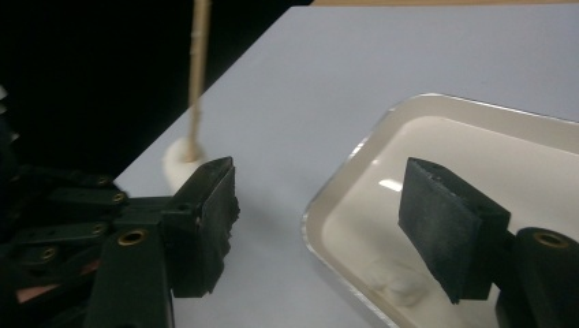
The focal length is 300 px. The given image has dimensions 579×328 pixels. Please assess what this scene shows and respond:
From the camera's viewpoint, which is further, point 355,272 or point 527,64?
point 527,64

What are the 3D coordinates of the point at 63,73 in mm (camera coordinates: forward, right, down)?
(777, -595, -239)

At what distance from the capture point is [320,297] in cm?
19.5

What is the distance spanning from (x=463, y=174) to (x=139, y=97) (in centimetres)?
91.4

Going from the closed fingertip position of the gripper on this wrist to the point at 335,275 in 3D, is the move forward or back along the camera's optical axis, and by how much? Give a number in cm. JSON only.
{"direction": "forward", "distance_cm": 8.6}

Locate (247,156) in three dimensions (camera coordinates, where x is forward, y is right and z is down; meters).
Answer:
(0.318, -0.044, -0.008)

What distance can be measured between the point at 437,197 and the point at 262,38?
45.6 centimetres

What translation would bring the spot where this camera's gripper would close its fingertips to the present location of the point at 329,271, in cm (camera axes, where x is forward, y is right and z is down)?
(9.0, 1.9, 6.7)

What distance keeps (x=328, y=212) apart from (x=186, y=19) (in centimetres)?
85.9

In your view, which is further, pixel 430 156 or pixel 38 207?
pixel 430 156

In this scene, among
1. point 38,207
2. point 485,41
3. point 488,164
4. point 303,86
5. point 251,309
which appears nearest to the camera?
point 38,207

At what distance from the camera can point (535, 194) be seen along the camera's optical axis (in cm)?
16.8

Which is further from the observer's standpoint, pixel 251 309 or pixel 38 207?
pixel 251 309

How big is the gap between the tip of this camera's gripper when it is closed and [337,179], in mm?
115

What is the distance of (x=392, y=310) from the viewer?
0.166m

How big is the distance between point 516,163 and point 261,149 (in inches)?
8.48

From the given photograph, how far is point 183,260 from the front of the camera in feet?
0.229

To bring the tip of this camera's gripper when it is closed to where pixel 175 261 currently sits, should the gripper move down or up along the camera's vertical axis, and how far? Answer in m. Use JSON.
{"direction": "down", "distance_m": 0.017}

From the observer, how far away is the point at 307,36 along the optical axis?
409 mm

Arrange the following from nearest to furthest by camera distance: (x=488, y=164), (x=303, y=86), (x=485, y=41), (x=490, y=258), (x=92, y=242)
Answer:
(x=490, y=258) → (x=92, y=242) → (x=488, y=164) → (x=485, y=41) → (x=303, y=86)

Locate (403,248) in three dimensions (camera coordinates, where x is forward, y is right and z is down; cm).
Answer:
(18.6, 7.2, 5.3)

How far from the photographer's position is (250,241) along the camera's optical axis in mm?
249

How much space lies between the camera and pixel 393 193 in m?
0.211

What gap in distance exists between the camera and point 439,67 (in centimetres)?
26.2

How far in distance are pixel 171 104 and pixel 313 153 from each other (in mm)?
790

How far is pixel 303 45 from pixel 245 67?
9.9 cm

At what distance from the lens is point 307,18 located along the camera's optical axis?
17.43 inches
